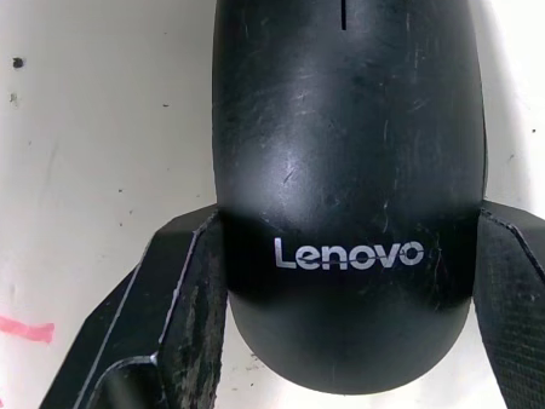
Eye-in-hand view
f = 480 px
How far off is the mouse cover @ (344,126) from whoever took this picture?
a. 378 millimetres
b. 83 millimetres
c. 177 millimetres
b
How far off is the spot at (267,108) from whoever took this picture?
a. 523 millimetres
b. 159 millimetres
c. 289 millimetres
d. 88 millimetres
d
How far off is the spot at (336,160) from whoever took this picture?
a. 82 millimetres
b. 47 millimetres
a
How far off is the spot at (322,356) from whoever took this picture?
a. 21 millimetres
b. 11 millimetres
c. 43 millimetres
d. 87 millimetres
d
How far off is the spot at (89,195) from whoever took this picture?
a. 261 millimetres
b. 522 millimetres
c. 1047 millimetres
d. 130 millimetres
d
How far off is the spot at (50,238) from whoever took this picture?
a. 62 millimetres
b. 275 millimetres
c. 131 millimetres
c
